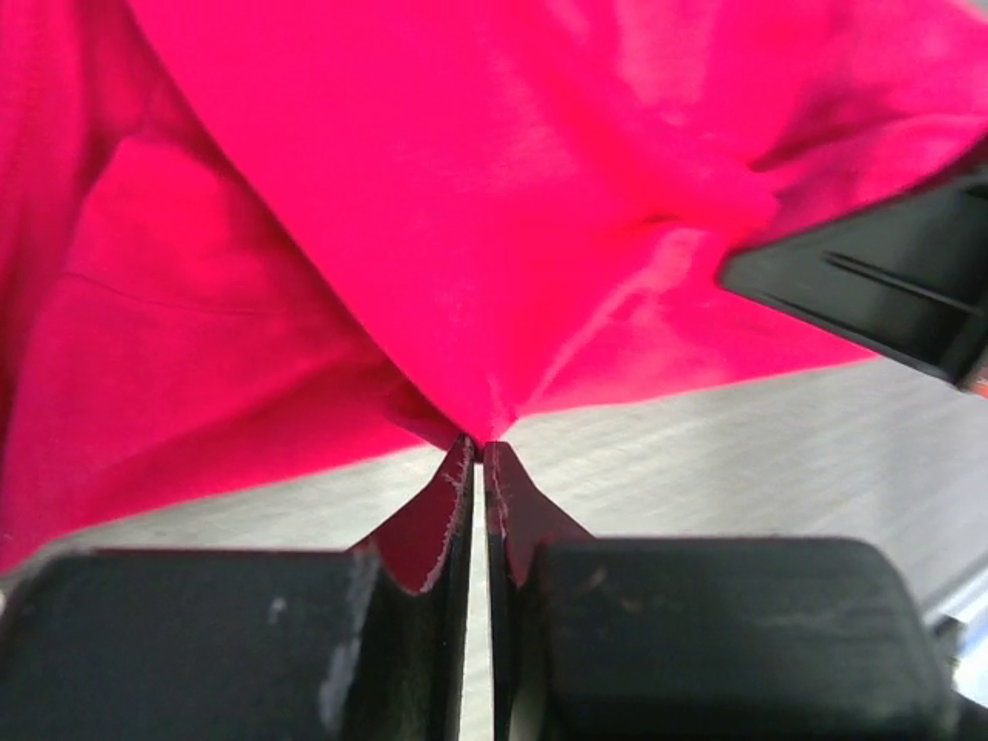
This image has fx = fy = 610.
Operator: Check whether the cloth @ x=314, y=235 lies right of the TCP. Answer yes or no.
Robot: No
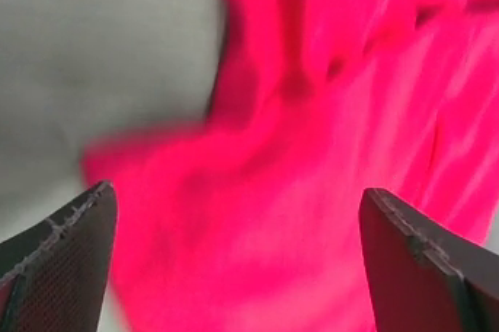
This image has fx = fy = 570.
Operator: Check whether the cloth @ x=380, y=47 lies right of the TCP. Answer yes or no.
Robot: Yes
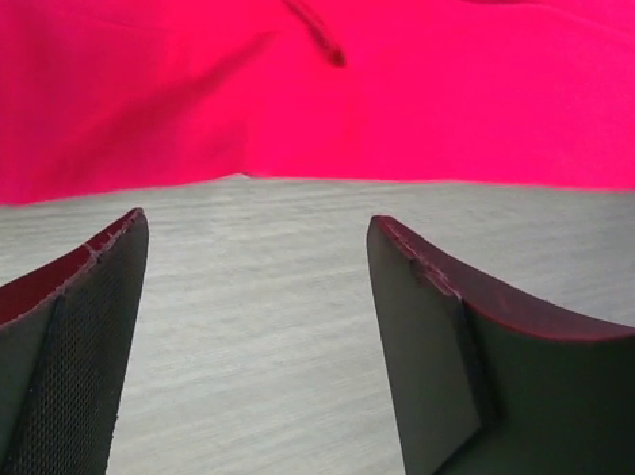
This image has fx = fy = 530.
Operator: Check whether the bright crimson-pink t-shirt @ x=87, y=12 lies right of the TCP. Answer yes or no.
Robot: No
